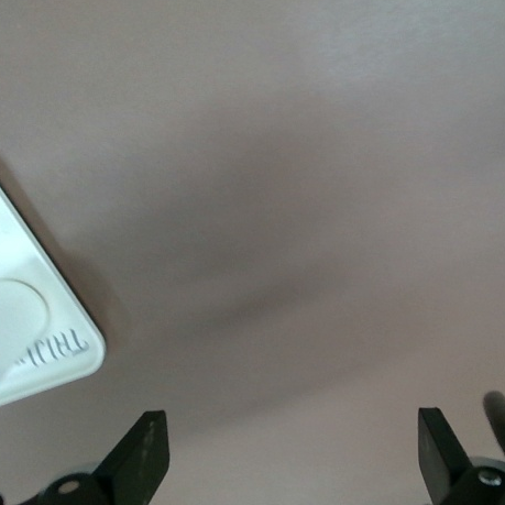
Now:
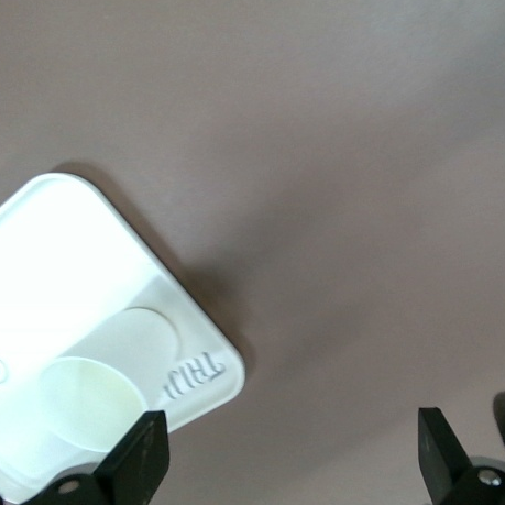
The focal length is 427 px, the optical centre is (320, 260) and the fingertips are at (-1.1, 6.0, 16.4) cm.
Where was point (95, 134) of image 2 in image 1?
out of view
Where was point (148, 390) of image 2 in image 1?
[6, 356]
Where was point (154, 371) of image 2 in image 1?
[19, 339]
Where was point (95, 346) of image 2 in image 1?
out of view
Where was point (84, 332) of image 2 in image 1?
out of view
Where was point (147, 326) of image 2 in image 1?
[21, 298]
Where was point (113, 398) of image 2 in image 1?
out of view
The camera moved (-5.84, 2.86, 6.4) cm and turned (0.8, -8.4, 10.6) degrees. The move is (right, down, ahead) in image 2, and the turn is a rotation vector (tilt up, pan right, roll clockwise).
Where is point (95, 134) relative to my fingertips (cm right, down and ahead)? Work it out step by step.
Same point in image 1: out of view, so can't triangulate
Depth by eye ≈ 28.8 cm
Right of the camera ≈ -15.4 cm
Down from the camera ≈ -8.6 cm
From the fingertips = (right, down, depth) − fingertips = (-15.4, -8.6, 28.8) − (-1.1, 6.0, 16.4) = (-14.3, -14.6, 12.4) cm
Between the fingers? no
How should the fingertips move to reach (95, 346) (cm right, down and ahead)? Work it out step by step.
Same point in image 1: out of view, so can't triangulate
Depth by eye ≈ 27.5 cm
Right of the camera ≈ -14.7 cm
Down from the camera ≈ 5.6 cm
From the fingertips = (right, down, depth) − fingertips = (-14.7, 5.6, 27.5) − (-1.1, 6.0, 16.4) = (-13.6, -0.4, 11.1) cm
Between the fingers? no
